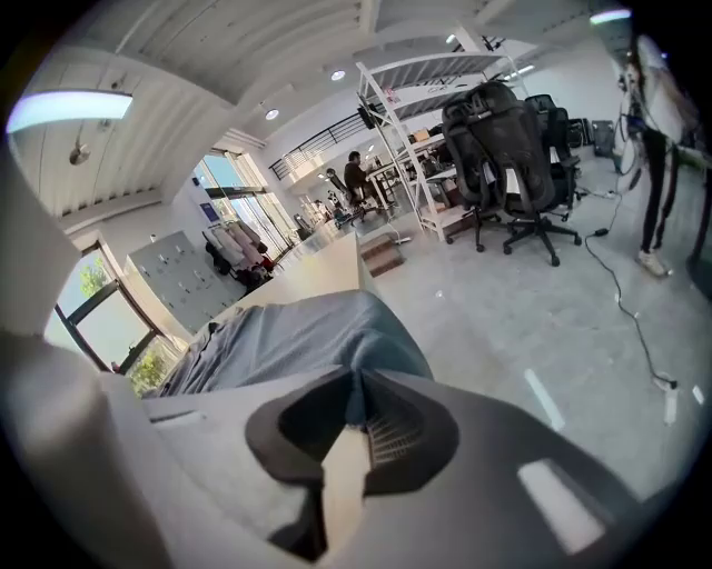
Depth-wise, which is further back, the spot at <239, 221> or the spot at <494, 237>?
The spot at <239, 221>.
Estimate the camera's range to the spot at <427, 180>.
Approx. 1.35m.
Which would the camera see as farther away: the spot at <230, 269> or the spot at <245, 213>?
The spot at <245, 213>.
